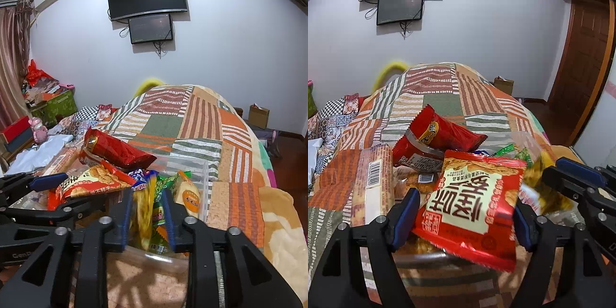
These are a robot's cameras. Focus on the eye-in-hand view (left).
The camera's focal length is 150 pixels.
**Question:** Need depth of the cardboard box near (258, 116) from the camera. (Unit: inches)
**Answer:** 41.2 in

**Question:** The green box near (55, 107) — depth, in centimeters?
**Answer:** 123.7 cm

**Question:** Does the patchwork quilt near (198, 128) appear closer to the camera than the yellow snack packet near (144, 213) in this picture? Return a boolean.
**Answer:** False

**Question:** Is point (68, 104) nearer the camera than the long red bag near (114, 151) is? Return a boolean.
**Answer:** False

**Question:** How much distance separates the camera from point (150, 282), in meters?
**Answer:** 0.128 m

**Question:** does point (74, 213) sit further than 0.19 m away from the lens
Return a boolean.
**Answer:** False

